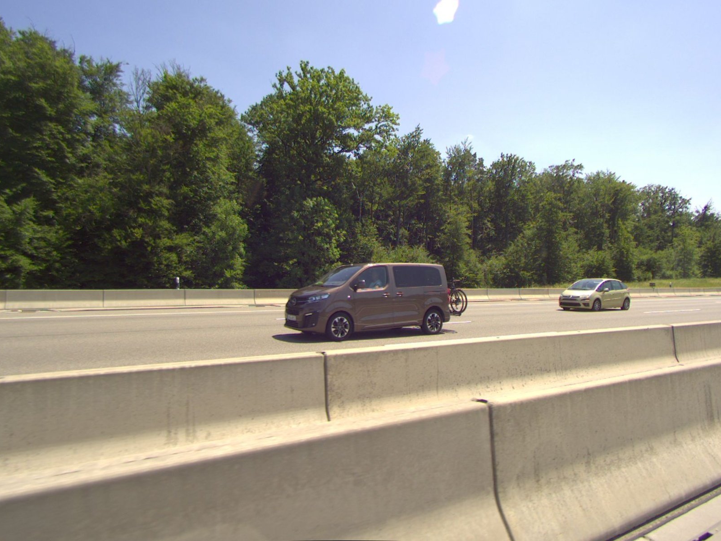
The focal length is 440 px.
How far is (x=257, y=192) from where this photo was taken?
6112cm

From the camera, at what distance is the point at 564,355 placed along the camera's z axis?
5622mm

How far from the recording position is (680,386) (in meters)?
3.52

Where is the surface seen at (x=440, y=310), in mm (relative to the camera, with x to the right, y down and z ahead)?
(2206, 1081, 12348)

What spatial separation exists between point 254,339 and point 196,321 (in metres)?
4.48

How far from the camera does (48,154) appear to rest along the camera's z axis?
37087mm

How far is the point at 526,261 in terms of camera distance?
75413mm

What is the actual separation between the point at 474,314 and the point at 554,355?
7.66 m

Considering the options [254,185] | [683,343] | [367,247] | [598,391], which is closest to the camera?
[598,391]

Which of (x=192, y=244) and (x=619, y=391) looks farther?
(x=192, y=244)

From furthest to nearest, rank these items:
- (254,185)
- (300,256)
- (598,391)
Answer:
(254,185), (300,256), (598,391)

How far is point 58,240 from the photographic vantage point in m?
33.6

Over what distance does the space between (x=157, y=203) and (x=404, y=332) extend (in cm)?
3415

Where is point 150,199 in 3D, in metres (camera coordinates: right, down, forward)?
(-17.51, -5.65, 36.55)

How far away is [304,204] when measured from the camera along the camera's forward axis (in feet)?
145

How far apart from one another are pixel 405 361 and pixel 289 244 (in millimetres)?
41355

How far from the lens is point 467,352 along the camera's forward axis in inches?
185

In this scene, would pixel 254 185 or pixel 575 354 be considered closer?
pixel 575 354

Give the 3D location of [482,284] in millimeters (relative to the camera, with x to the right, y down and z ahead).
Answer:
(3530, 394, 12957)

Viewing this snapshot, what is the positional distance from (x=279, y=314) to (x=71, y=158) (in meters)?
32.5

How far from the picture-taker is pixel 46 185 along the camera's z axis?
3634 cm

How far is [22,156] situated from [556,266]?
73686 millimetres

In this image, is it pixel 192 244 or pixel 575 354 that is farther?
pixel 192 244
